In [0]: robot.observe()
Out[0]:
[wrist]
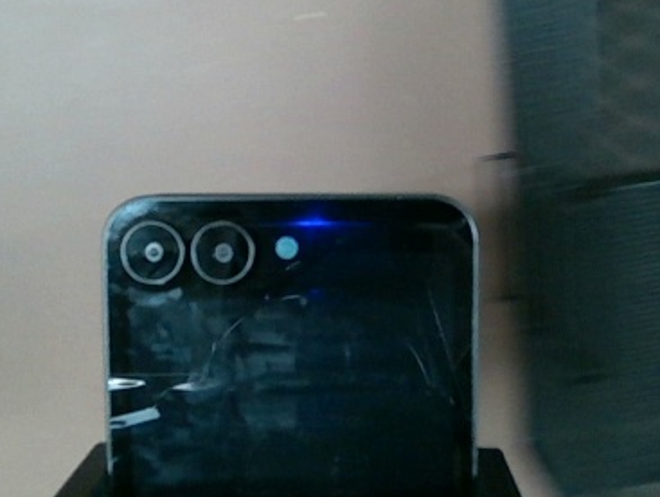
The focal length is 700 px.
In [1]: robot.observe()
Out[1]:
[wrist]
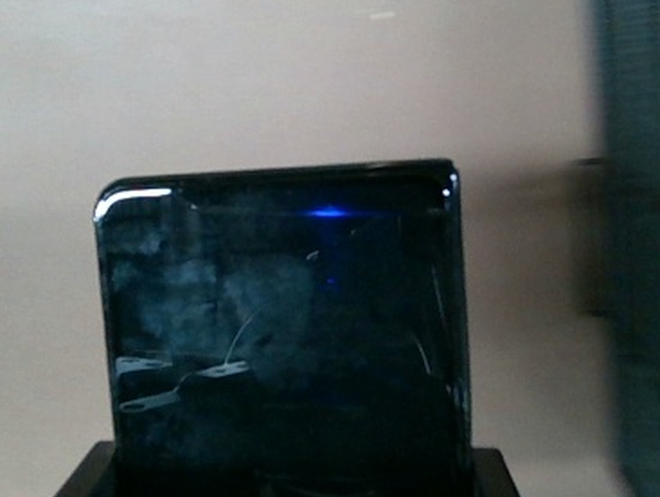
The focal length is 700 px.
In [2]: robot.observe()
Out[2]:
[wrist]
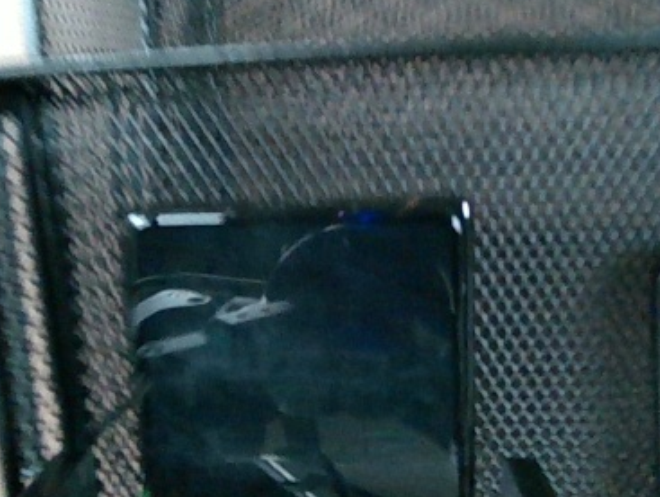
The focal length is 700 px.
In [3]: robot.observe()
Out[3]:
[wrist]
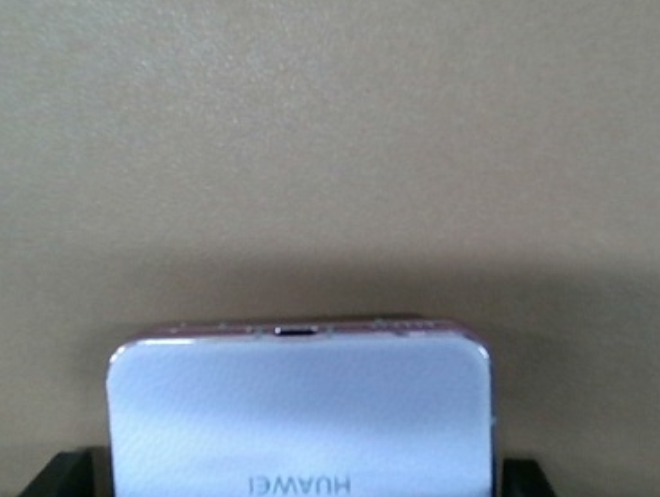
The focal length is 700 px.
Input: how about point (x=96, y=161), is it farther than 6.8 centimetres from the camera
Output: yes
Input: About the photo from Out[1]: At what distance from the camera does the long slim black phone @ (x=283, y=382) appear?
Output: 14.8 centimetres
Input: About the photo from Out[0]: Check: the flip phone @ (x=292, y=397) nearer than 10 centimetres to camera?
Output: no
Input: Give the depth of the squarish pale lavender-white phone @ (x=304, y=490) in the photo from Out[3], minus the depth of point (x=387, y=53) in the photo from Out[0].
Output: -27.1 centimetres
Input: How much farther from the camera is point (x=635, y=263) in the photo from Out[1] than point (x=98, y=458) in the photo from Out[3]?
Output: 17.6 centimetres
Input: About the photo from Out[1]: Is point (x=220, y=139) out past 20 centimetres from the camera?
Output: yes
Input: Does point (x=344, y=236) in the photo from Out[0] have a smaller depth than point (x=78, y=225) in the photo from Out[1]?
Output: yes
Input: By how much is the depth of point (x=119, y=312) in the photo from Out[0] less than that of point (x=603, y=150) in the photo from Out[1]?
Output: 23.7 centimetres
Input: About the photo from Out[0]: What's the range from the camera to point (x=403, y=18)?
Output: 39.8 centimetres
